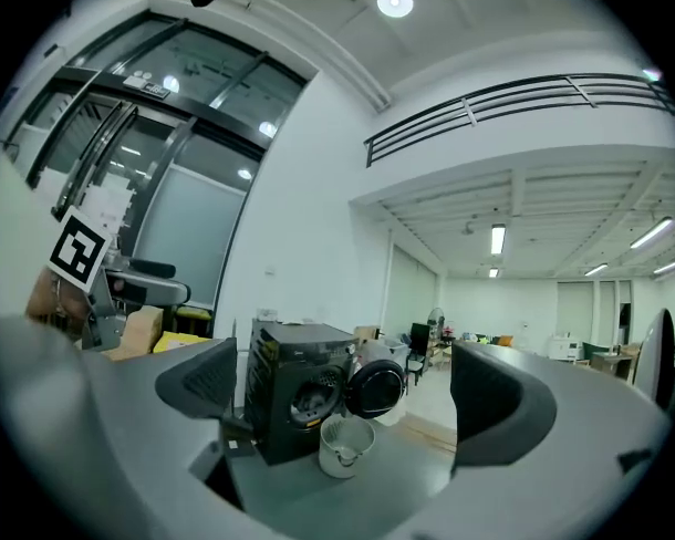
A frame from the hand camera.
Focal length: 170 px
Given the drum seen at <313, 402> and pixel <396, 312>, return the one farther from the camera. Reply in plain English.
Pixel <396, 312> is further away.
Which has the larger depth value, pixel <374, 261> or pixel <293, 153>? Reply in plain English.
The farther one is pixel <374, 261>.
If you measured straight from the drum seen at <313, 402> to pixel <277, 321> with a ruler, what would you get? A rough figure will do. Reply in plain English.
roughly 0.6 m
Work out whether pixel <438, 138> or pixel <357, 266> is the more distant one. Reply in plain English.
I'd go with pixel <357, 266>.
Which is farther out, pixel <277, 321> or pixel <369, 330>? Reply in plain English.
It's pixel <369, 330>.
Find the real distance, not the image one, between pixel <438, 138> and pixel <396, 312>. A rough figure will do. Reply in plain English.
Straight line: 3.1 m.
